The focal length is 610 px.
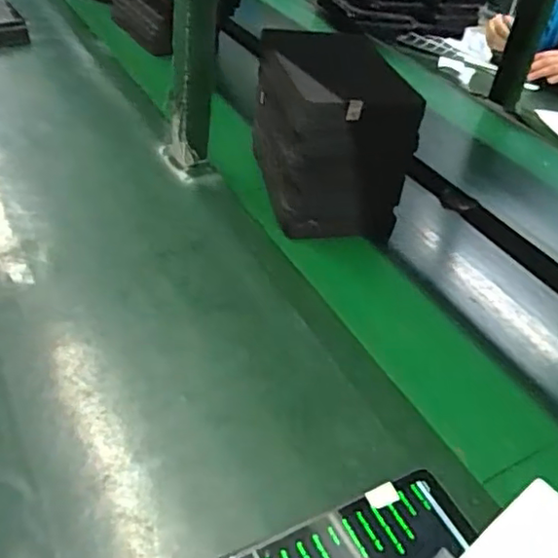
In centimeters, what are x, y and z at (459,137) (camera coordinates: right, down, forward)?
(35.1, -27.5, 117.1)

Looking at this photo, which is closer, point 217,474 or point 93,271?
point 217,474

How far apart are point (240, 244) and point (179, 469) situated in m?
0.300

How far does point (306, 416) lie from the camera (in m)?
0.609

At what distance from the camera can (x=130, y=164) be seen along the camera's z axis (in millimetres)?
877

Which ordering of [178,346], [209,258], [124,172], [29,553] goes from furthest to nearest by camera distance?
[124,172] > [209,258] > [178,346] > [29,553]

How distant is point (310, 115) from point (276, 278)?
19.7 centimetres

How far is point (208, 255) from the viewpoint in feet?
2.466

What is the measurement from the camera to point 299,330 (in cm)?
68.5

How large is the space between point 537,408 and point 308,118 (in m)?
0.414

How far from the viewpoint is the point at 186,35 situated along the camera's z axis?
74.8cm

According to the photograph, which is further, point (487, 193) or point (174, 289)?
point (487, 193)

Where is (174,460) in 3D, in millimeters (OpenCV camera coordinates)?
(-93, 161, 560)

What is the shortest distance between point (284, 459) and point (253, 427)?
0.045 metres

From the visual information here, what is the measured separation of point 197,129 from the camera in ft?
2.762

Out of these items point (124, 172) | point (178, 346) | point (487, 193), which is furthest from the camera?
point (487, 193)

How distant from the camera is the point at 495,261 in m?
0.870

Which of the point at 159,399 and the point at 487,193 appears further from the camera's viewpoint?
the point at 487,193

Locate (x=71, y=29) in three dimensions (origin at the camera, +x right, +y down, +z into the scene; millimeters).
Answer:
(-390, -468, 1124)

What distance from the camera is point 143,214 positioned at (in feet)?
2.647

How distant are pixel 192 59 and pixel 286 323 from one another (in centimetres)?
36.0

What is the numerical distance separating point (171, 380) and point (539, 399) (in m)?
0.400

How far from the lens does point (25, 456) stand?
1.740 feet
